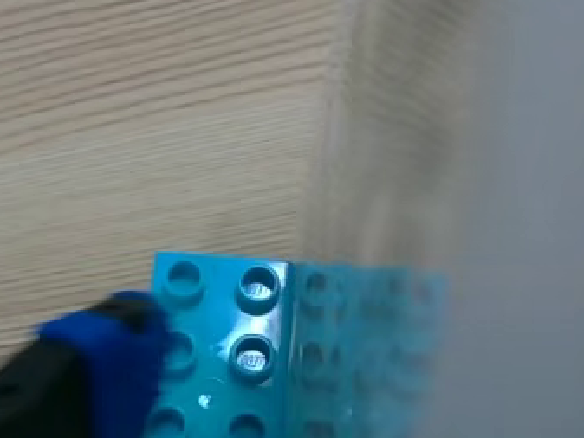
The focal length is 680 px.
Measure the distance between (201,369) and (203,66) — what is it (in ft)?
0.351

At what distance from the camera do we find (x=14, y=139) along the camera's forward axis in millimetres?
223

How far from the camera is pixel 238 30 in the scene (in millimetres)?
229

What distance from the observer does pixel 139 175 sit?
0.209 m

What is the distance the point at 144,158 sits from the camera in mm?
211

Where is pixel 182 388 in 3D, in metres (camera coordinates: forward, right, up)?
(0.157, -0.026, -0.040)

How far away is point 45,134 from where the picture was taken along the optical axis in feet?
0.729

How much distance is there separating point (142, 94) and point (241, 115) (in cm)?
3.5

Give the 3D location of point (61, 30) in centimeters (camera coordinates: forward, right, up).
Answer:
(24.2, -8.1, 6.6)

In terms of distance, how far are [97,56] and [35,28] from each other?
3.1cm

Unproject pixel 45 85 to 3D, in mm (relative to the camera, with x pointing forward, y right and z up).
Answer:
(231, -84, 45)

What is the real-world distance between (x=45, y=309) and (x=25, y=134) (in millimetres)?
65

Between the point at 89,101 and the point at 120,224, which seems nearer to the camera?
the point at 120,224

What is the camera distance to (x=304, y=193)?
0.658 ft

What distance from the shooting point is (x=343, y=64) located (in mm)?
225

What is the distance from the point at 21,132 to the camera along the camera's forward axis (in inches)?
8.83

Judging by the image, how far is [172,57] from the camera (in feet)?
0.747

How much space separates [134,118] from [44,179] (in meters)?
0.034

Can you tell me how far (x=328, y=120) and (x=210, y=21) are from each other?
5.5 centimetres
